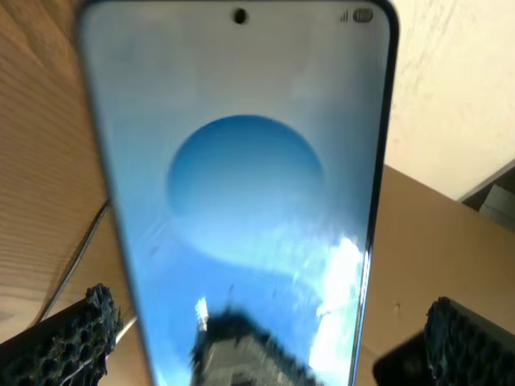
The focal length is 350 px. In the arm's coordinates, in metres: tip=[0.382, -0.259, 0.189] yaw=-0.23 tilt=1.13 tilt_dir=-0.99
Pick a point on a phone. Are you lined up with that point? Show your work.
Phone: at (241, 86)
Where the gripper would land if lowered vertically: (193, 262)
Gap right in the picture ≈ 0.037 m
Gap up in the picture ≈ 0.036 m
Picture right, in the arm's axes = (cos(yaw), sin(yaw)) = (cos(-0.23), sin(-0.23)) = (0.974, -0.228)
Picture up, in the arm's axes = (-sin(yaw), cos(yaw)) = (0.228, 0.974)
Move = gap right × picture right + gap up × picture up = 0.037 × (0.974, -0.228) + 0.036 × (0.228, 0.974) = (0.044, 0.027) m
New position = tip + move = (0.382, -0.259) + (0.044, 0.027) = (0.426, -0.232) m
Length of the move = √(0.044² + 0.027²) = 0.052 m
Lined up (within 0.02 m)? 0.052 ≥ 0.02, so no
